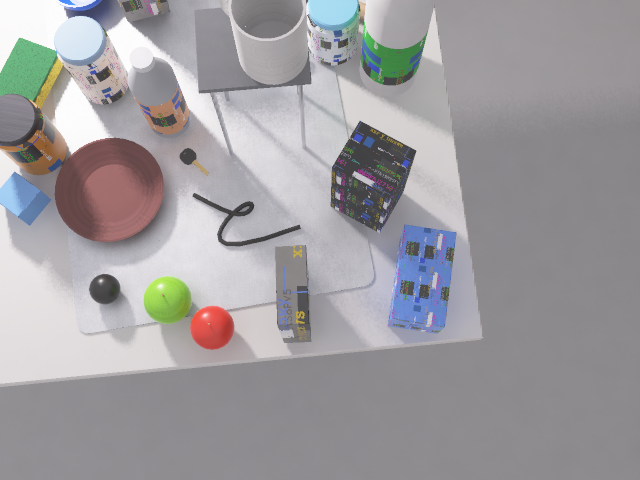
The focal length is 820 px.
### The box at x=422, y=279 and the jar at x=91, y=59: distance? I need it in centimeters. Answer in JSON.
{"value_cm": 53.5}

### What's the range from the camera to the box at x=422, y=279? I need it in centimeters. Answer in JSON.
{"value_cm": 110.0}

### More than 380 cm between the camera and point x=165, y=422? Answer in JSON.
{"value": false}

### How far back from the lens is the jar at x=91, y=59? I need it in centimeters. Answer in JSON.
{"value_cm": 110.6}

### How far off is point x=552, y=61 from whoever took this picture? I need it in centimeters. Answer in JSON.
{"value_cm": 226.2}

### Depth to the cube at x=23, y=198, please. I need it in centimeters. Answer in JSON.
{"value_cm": 115.5}

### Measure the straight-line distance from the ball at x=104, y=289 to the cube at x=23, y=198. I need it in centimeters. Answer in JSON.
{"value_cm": 17.7}

